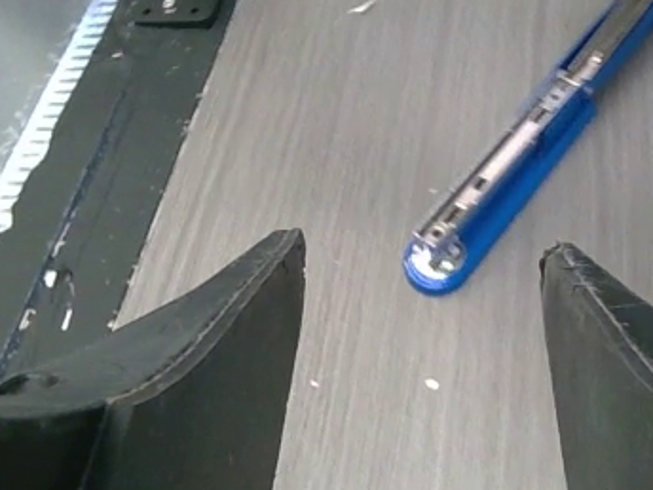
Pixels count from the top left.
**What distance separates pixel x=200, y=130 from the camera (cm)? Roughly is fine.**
Estimated at 51 cm.

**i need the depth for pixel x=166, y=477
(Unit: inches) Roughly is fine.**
Its depth is about 3 in.

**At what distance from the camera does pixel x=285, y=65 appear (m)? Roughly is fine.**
Approximately 0.51 m.

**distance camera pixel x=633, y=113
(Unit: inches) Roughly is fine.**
Close to 16 in.

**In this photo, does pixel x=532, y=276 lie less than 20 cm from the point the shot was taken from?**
No.

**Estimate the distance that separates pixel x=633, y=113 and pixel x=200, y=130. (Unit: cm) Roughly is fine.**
I get 28 cm.

